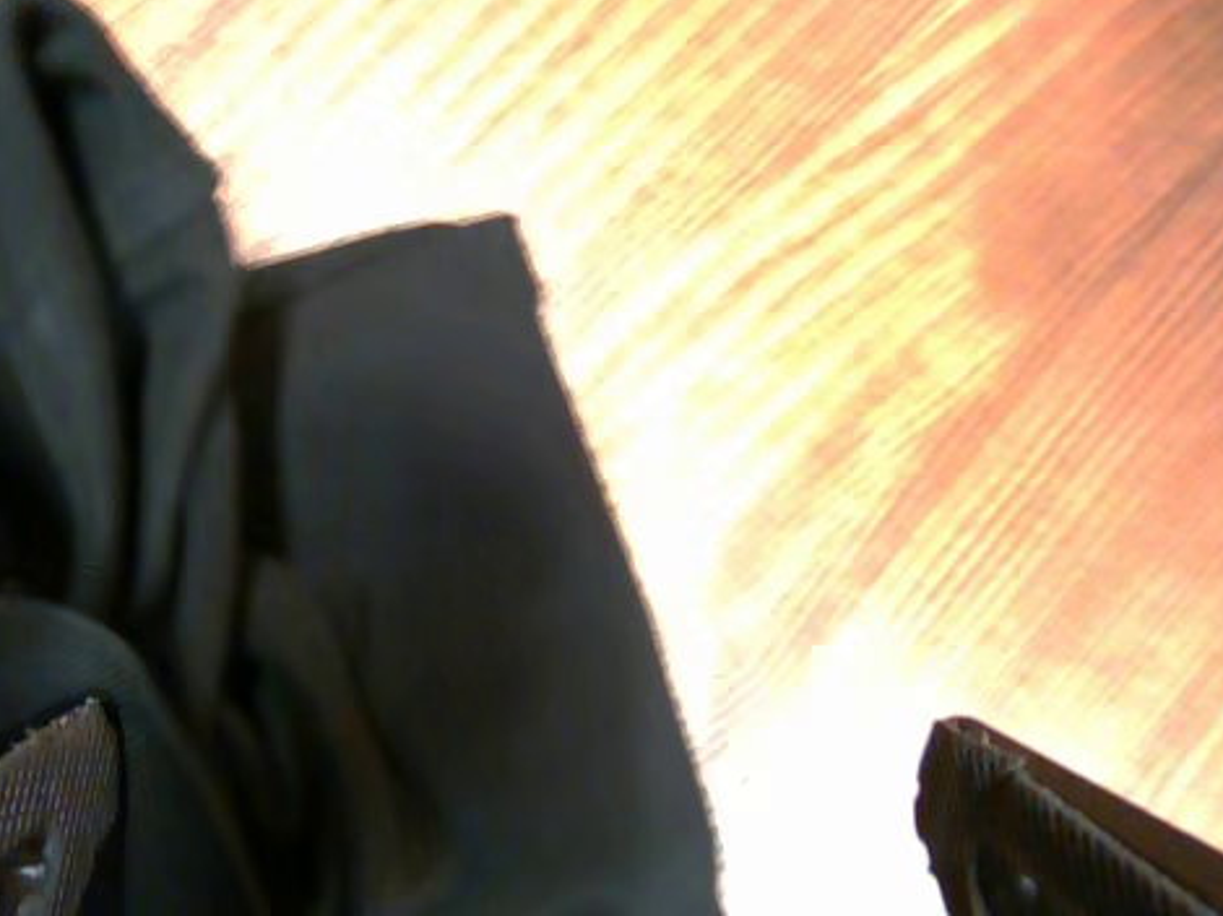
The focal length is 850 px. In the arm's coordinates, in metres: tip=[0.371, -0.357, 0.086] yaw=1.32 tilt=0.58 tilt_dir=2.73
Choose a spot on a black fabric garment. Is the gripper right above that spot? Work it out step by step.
Black fabric garment: at (100, 464)
Spot straight below the gripper: (477, 654)
Error right in the picture ≈ -0.069 m
Error up in the picture ≈ 0.036 m
Picture right, in the arm's axes = (cos(yaw), sin(yaw)) = (cos(1.32), sin(1.32)) = (0.248, 0.969)
Picture up, in the arm's axes = (-sin(yaw), cos(yaw)) = (-0.969, 0.248)
Move = error right · picture right + error up · picture up = -0.069 · (0.248, 0.969) + 0.036 · (-0.969, 0.248) = (-0.052, -0.058) m
Target = tip + move = (0.371, -0.357) + (-0.052, -0.058) = (0.319, -0.415) m
Distance to move = √((-0.052)² + (-0.058)²) = 0.078 m
Lined up (within 0.02 m)? 0.078 ≥ 0.02, so no
